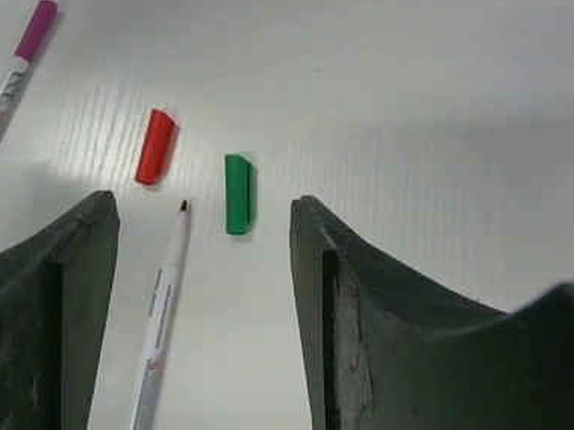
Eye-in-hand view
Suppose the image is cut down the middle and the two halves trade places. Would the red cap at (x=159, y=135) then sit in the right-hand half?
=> yes
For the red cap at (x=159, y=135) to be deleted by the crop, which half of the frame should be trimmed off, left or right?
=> left
